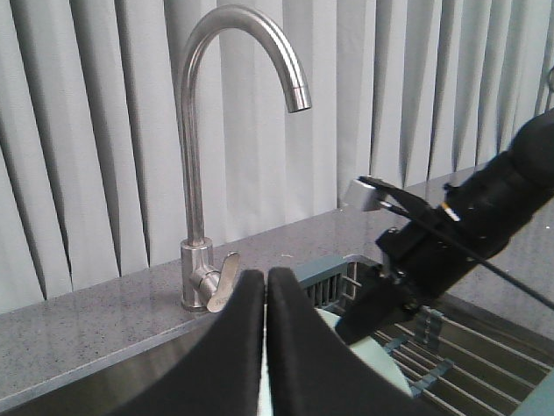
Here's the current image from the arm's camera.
(1) Need depth of the silver knob at column 363, row 193 from the camera.
Solution: 386 millimeters
(2) Tell me the distance from the viewpoint to pixel column 261, row 325.
Solution: 89 millimeters
(3) Pixel column 32, row 73 vs pixel column 533, row 210: is the first one farther from the camera? Reply YES or NO.
Solution: YES
(4) please estimate depth for pixel column 165, row 132
Solution: 645 millimeters
(5) How much depth separates pixel column 110, row 59 from pixel column 486, row 129?
Solution: 654 millimeters
